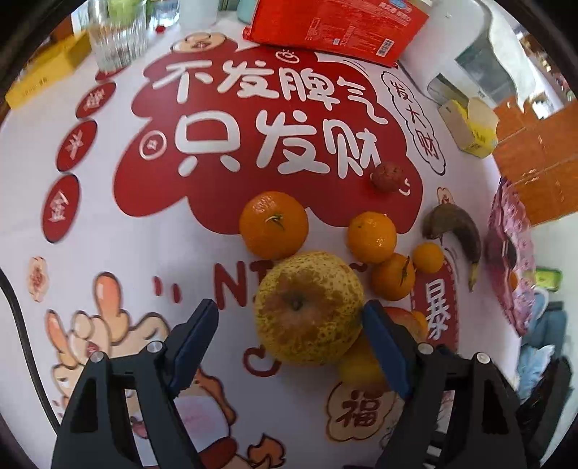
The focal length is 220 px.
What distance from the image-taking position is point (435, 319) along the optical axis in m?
0.200

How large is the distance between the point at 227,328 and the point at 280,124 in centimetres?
18.2

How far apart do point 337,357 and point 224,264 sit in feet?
0.315

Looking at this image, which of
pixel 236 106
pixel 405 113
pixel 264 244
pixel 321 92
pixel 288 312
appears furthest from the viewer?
pixel 405 113

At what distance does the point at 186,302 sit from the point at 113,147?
0.154 m

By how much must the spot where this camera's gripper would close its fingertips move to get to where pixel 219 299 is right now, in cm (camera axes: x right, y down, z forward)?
(-4.7, 0.3, 1.5)

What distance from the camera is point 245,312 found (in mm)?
149

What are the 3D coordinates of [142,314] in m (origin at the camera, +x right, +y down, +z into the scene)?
(-0.102, 0.049, 0.127)

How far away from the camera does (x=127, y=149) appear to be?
5.61 inches

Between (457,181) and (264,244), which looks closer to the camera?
(264,244)

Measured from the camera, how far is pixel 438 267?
18.2cm

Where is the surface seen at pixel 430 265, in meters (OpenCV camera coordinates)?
(0.137, 0.020, 0.181)

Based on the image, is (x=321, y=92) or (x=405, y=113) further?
(x=405, y=113)

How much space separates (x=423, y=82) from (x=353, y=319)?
44.6 centimetres

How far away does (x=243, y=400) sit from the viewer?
0.134 metres

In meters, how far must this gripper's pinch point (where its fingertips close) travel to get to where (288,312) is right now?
0.021

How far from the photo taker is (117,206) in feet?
0.438

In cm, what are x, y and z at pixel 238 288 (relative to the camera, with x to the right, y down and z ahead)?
(-3.4, 3.0, 15.1)

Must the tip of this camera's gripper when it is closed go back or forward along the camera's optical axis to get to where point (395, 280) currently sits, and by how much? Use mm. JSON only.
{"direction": "forward", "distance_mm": 24}

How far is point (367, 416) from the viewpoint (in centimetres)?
15.7

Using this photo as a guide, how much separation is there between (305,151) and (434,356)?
0.184 m

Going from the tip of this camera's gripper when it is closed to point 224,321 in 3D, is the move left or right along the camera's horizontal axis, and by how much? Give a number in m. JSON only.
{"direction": "left", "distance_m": 0.044}

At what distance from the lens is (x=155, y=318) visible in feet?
0.424

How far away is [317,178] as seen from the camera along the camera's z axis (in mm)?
187

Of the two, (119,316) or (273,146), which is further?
(273,146)

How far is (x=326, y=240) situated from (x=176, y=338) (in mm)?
133

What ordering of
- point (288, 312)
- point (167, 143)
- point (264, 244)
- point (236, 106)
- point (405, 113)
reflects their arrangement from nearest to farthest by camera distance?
point (288, 312) → point (264, 244) → point (167, 143) → point (236, 106) → point (405, 113)
